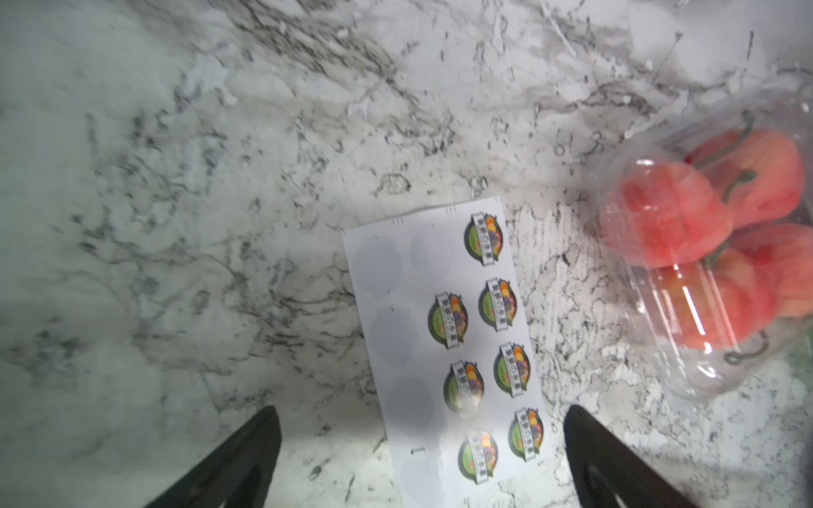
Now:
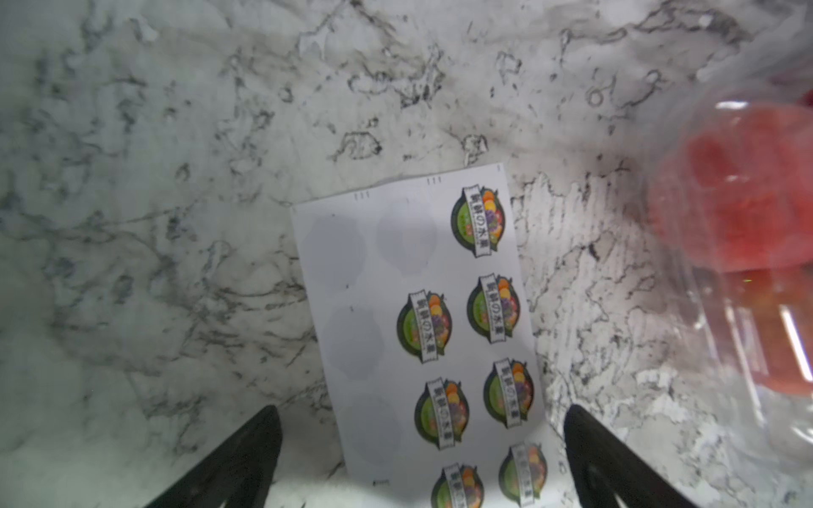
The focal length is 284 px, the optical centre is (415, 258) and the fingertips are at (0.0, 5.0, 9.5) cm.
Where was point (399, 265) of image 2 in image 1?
[427, 274]
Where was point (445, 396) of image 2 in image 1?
[466, 374]
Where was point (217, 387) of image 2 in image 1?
[280, 381]
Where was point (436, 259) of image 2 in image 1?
[454, 268]
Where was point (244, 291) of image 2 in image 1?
[303, 299]
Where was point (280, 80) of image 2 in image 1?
[333, 135]
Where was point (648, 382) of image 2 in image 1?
[610, 355]
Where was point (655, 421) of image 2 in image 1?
[617, 385]
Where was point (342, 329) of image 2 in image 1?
[385, 326]
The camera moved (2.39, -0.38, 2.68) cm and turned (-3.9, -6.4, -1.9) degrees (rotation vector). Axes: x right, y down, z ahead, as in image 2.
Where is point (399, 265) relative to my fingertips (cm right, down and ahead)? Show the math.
Same point in image 1: (427, 274)
Lens distortion: small
Without the rotation = (427, 274) rotated by (3.9, 6.4, 1.9) degrees = (459, 256)
Disparity in x = 459 − 399 = 60 px
Pixels from centre = 459 − 415 = 44 px
Depth = (focal length × move right − pixels from centre × move ahead) ÷ disparity = (284 × 2.39 − 44 × 2.68) ÷ 60 = (678.76 − 117.92) ÷ 60 = 560.84 ÷ 60 = 9.3 cm
Right of the camera = (x − centre x) × depth ÷ focal length = (399 − 415) × 9.3 ÷ 284 = -0.5 cm
Down from the camera = (y − centre y) × depth ÷ focal length = (265 − 258) × 9.3 ÷ 284 = 0.2 cm
Offset = (right, down, depth) − fingertips = (-0.5, 0.2, 9.3) − (0.0, 5.0, 9.5) = (-0.5, -4.8, -0.2) cm
Is that point where the fingertips would close? no
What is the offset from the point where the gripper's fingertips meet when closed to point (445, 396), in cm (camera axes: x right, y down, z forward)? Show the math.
Same point in image 1: (466, 374)
Lens distortion: small
Without the rotation = (466, 374) rotated by (3.9, 6.4, 1.9) degrees = (494, 357)
Disparity in x = 494 − 445 = 49 px
Pixels from centre = 494 − 415 = 79 px
Depth = (focal length × move right − pixels from centre × move ahead) ÷ disparity = (284 × 2.39 − 79 × 2.68) ÷ 49 = (678.76 − 211.72) ÷ 49 = 467.04 ÷ 49 = 9.5 cm
Right of the camera ≈ 1.0 cm
Down from the camera ≈ 4.3 cm
Offset = (right, down, depth) − fingertips = (1.0, 4.3, 9.5) − (0.0, 5.0, 9.5) = (1.0, -0.7, 0.0) cm
Is that point where the fingertips would close? yes
